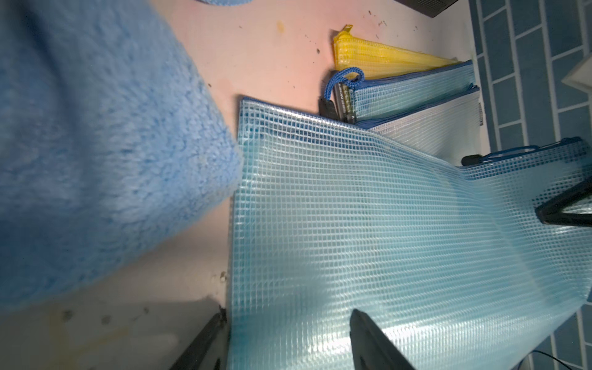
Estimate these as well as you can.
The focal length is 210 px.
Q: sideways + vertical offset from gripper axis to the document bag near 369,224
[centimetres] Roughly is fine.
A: I'd say 5cm right and 1cm up.
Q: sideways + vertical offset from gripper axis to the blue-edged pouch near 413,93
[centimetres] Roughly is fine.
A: I'd say 13cm right and 8cm up.
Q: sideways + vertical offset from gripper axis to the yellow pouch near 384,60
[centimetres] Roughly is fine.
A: I'd say 9cm right and 11cm up.
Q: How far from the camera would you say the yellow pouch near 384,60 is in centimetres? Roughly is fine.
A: Depth: 19cm.
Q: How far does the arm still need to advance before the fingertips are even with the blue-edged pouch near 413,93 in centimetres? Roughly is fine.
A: 18cm more.
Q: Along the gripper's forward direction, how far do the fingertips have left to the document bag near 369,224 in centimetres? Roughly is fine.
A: 5cm in the pointing direction.
